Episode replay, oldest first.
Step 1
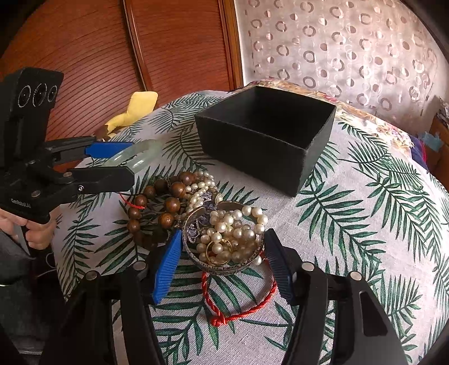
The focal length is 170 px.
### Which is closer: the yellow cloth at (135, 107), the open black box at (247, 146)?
The open black box.

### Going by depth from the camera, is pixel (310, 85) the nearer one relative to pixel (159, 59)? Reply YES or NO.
NO.

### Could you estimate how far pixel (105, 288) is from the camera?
~6 centimetres.

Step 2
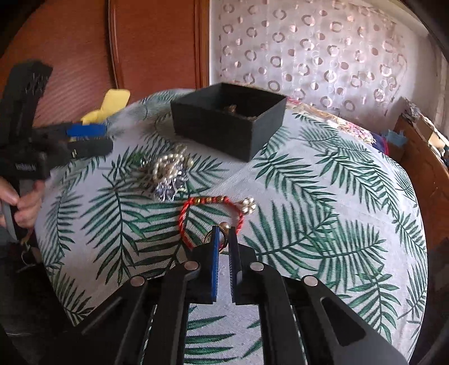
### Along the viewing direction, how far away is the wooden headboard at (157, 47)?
~73 centimetres.

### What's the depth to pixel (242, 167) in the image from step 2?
~20 centimetres.

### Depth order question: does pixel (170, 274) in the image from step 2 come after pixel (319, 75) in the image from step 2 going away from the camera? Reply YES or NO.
NO.

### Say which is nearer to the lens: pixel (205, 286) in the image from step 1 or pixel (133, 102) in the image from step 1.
Pixel (205, 286) in the image from step 1.

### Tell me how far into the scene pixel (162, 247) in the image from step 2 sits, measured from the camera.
~13 centimetres.

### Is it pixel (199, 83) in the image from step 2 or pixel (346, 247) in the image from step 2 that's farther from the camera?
Pixel (199, 83) in the image from step 2.

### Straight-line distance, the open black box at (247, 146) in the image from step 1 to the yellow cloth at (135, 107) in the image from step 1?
~57 centimetres.

